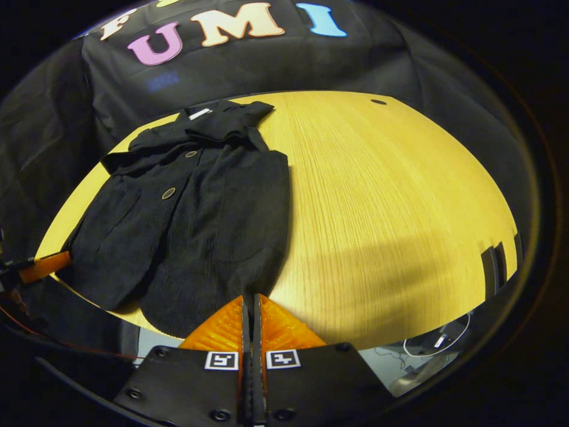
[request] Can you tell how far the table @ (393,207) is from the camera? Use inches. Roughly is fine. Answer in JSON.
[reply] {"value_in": 8}
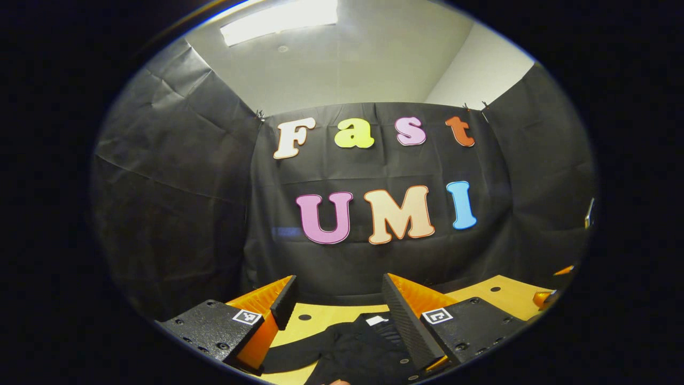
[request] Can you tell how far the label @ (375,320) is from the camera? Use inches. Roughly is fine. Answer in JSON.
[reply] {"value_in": 17}
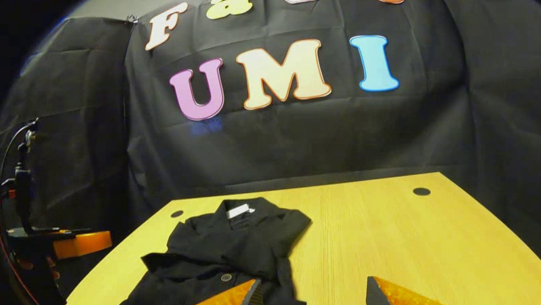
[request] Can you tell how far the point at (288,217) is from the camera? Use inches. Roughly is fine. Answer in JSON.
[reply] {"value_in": 20}
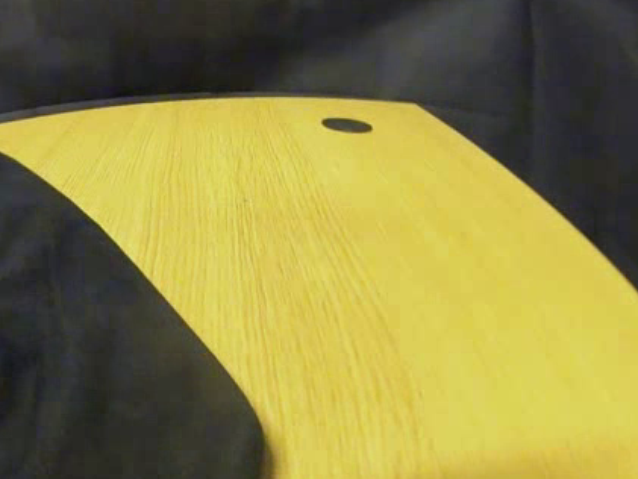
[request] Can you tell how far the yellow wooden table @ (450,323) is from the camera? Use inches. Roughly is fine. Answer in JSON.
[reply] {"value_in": 10}
